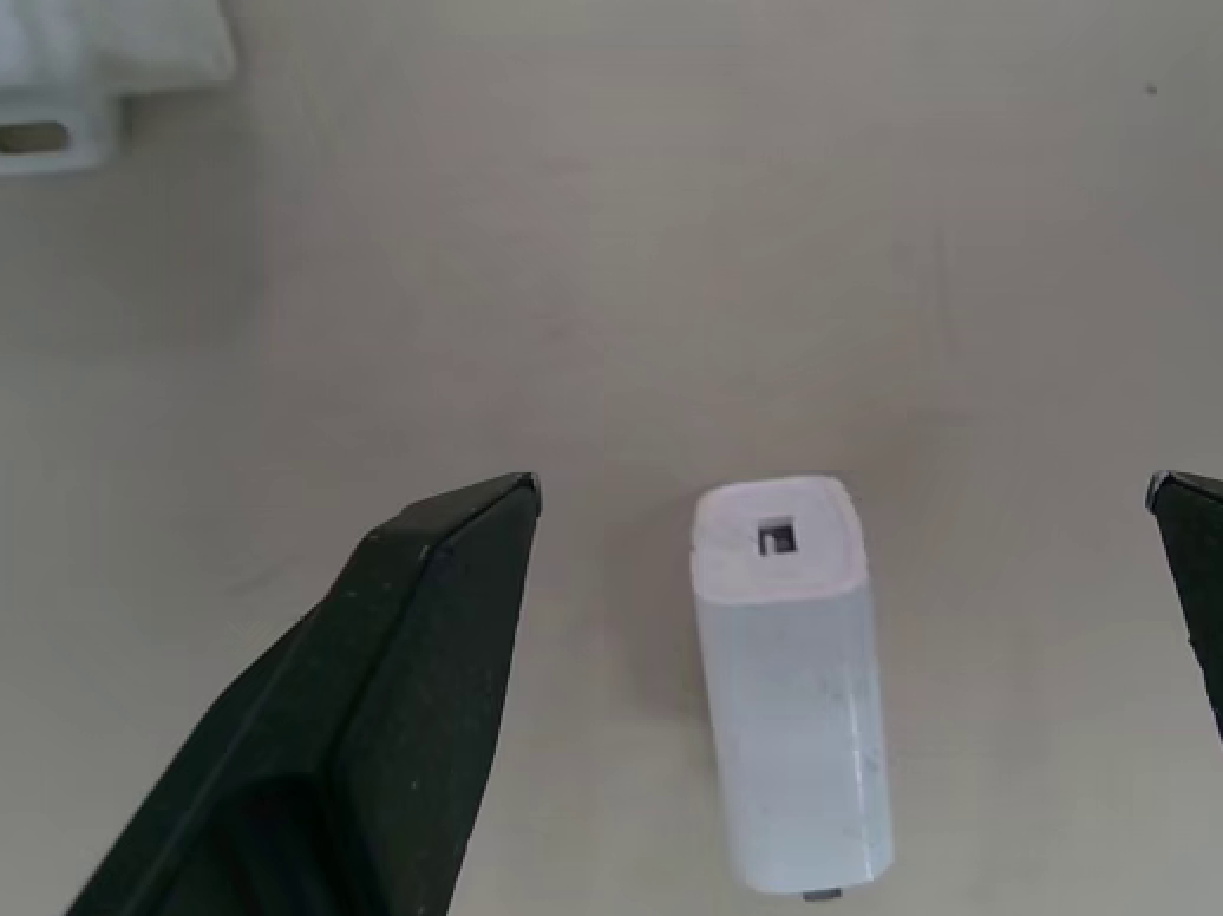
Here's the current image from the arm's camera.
[request] depth from camera for the white charger @ (x=789, y=678)
Use a full sentence.
[reply] From the viewpoint of this photo, the white charger @ (x=789, y=678) is 12.0 centimetres away.
[request] What is the real-world size of the white charger @ (x=789, y=678) at its longest? Use a full sentence.
[reply] Taking its longest dimension, the white charger @ (x=789, y=678) measures about 5.8 centimetres.
[request] Is the white charger @ (x=789, y=678)'s width under 1 centimetre? Write 1 for yes and 0 for no.
[reply] 0
